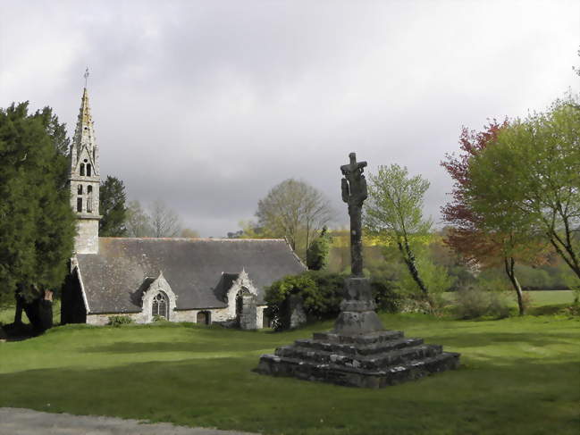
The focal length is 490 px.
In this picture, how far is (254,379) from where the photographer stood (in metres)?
12.4

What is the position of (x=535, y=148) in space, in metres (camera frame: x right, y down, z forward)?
(11.54, -3.23, 23.19)

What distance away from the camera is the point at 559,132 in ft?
75.1

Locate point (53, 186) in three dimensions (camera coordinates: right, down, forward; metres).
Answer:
(-14.89, -1.96, 31.11)

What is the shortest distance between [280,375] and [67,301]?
25693 mm

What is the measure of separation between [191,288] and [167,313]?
103 inches

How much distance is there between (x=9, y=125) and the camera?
91.6 ft

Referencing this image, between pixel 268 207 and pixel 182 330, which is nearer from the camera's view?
pixel 182 330

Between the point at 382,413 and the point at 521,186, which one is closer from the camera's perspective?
the point at 382,413

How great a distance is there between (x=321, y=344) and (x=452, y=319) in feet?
57.8

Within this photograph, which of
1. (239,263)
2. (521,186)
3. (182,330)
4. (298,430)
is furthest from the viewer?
(239,263)

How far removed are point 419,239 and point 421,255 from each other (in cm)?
148

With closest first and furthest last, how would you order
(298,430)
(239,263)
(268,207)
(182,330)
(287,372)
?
(298,430), (287,372), (182,330), (239,263), (268,207)

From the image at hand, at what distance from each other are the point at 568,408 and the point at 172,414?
7.14m

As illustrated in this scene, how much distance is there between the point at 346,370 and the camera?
37.7ft

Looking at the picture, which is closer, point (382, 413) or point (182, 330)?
point (382, 413)

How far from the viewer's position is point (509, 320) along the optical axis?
2513cm

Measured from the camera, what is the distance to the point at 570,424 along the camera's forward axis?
7.91 meters

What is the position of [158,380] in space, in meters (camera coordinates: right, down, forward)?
(-3.35, 4.17, 12.60)

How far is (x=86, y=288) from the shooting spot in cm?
3090

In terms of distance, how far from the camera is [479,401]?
943cm

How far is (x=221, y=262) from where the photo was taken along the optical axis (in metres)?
37.4

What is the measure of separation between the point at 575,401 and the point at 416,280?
24.2 m
